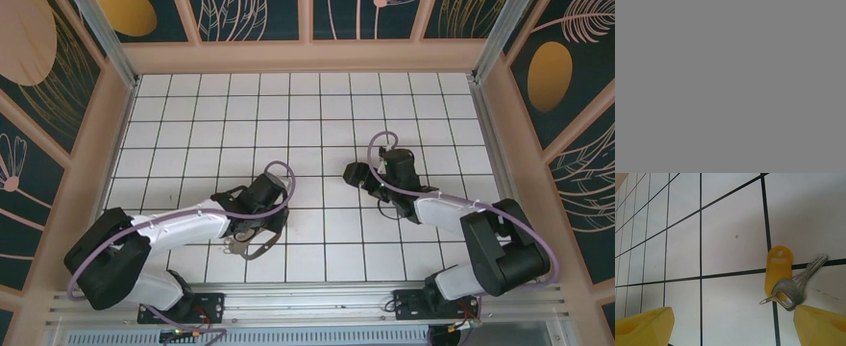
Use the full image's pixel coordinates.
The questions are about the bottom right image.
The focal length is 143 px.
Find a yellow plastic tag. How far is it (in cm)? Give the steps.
Position in the image: (778, 267)
Endpoints: (765, 270), (791, 272)
Apparent size = √((791 − 765)² + (272 − 270)²) = 26 px
Actual size ≈ 2.2 cm
Distance from the camera = focal length × actual size / apparent size = 143 × 2.2 / 26 = 12.1 cm
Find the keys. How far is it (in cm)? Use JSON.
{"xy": [794, 286], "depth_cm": 11.5}
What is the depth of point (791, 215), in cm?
12.5
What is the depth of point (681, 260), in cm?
22.7
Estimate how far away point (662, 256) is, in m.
0.270
